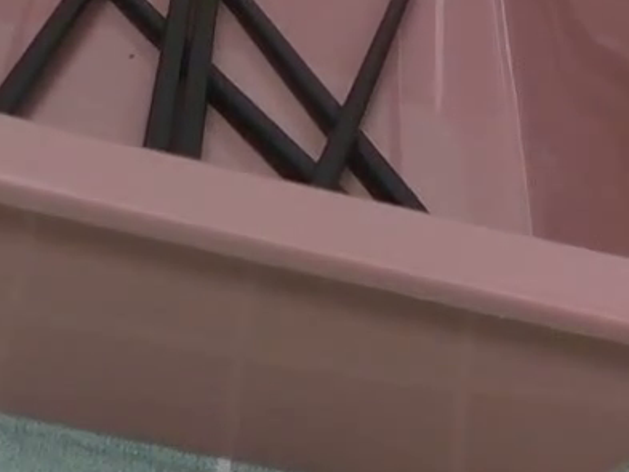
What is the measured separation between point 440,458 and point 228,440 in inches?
1.56

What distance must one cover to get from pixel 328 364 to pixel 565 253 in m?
0.047

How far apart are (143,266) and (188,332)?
2.1cm

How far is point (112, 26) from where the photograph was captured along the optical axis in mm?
372

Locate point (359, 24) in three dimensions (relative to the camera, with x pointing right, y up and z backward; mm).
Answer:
(12, 58, -401)

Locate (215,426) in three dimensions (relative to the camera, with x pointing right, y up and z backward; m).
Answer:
(-0.018, -0.035, -0.264)

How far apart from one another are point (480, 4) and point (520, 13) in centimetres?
1.5

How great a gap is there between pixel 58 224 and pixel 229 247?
1.13 inches

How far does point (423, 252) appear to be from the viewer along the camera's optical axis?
0.204 meters

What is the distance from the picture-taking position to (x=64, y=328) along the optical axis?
0.238 meters

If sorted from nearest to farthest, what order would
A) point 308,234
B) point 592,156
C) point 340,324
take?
point 308,234, point 340,324, point 592,156

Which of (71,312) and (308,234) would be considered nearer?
(308,234)

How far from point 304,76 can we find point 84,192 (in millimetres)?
183

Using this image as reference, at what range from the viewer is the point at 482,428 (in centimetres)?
25.6

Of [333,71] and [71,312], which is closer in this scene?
[71,312]

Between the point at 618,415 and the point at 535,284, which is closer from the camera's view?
the point at 535,284

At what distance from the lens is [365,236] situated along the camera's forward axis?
0.666 ft

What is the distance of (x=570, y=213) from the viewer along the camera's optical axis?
346 mm

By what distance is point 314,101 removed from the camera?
36.5cm

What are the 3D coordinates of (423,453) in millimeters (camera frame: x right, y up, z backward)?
(20, -40, -267)

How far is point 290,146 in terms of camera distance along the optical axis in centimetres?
34.6

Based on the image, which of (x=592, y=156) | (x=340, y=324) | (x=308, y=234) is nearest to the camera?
(x=308, y=234)

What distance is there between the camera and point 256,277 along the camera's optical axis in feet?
0.715
